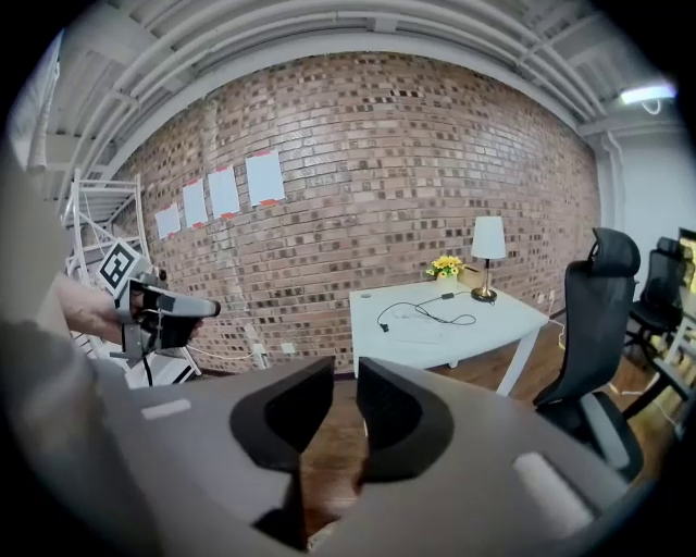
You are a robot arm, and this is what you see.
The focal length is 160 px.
does the plug at <382, 325> sit further than 33 inches away from the lens
Yes or no?
=> No.
Which sits closer to the camera, the spot at pixel <435, 185> or the lamp at <488, 251>, in this frame?
=> The lamp at <488, 251>.
What's the z-distance of the spot at pixel <245, 139> from the camera? (Unit: inches)
=> 28.2 inches.
Is it more than 70 inches from the camera to the spot at pixel <458, 205>? Yes or no?
=> No.
How long would a straight line from the plug at <382, 325> to the lamp at <488, 251> be? (Unit: inches)
=> 21.6 inches.
Estimate the distance from the camera to the spot at pixel <353, 172>. (Unit: inches)
=> 31.8 inches.
Seen from the camera, which is farther off, the spot at pixel <277, 269> or the spot at pixel <389, 333>?
=> The spot at pixel <277, 269>.
The spot at pixel <378, 242> is how far from the camera? (Unit: inches)
=> 36.1 inches.
